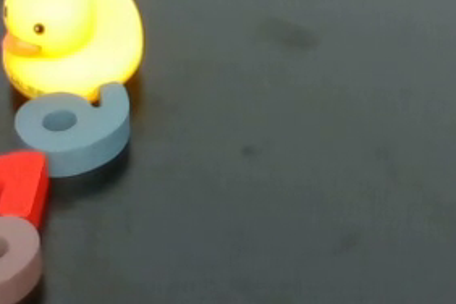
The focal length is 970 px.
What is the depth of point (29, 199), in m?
0.258
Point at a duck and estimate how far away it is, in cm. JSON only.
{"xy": [68, 34], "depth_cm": 28.4}
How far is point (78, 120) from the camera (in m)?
0.282
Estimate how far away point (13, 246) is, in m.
0.245
